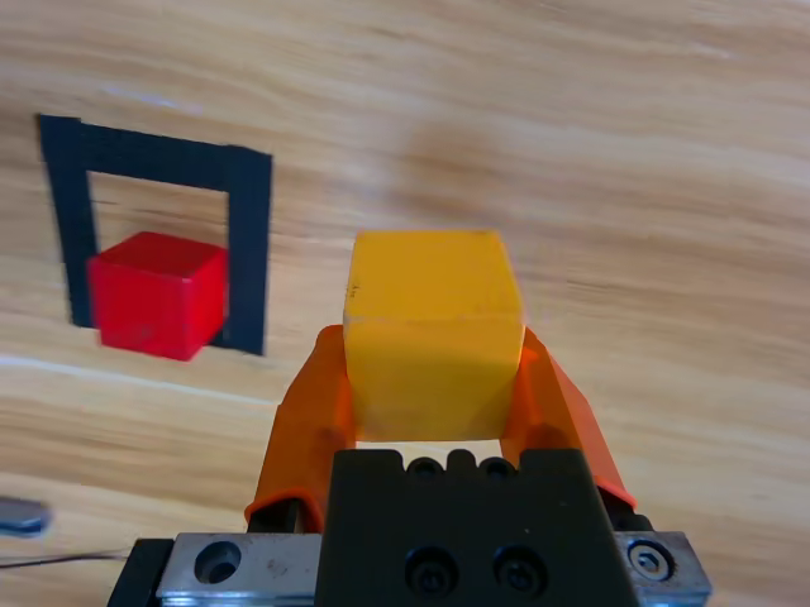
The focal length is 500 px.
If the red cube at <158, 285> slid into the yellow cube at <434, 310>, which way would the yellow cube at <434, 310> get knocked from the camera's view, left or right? Right.
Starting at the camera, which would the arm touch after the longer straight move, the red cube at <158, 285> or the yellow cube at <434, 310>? The red cube.
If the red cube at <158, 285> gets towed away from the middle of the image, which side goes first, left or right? Left.
